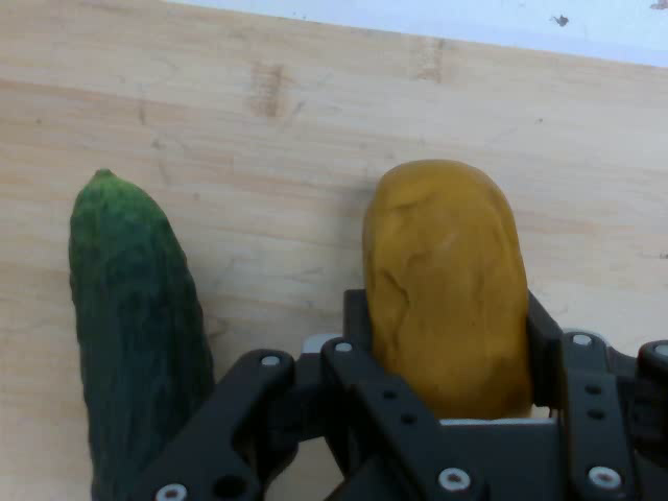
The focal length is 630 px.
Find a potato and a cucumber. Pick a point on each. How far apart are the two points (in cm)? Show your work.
Potato: pixel (444, 266), depth ≈ 16.4 cm
Cucumber: pixel (147, 365), depth ≈ 18.9 cm
Difference across the image ≈ 8.9 cm
Depth difference = 18.9 − 16.4 = 2.5 cm
Distance = √(difference across the image² + depth difference²) = √(8.9² + 2.5²) = 9.2 cm
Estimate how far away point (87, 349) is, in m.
0.20
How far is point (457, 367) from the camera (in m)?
0.16
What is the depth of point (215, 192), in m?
0.25
